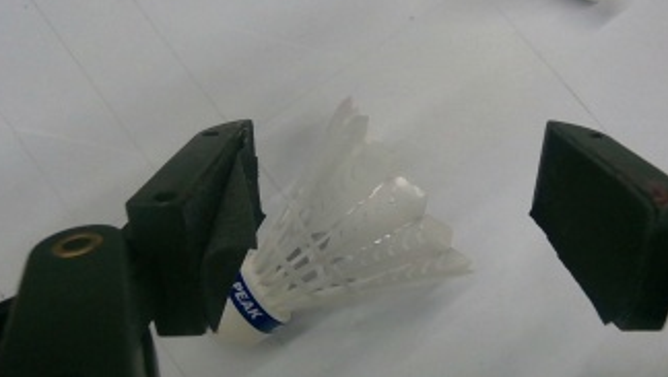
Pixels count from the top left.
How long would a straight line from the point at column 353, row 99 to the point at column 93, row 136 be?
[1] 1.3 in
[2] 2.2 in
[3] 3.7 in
[3]
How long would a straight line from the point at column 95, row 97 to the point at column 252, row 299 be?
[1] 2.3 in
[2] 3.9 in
[2]
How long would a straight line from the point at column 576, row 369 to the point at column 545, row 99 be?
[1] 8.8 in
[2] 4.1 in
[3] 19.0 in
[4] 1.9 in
[2]
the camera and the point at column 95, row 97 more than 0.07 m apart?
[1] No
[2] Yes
[2]
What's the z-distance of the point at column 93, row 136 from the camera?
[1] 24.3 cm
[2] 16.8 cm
[2]
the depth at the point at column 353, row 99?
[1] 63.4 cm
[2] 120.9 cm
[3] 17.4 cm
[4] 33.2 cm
[3]
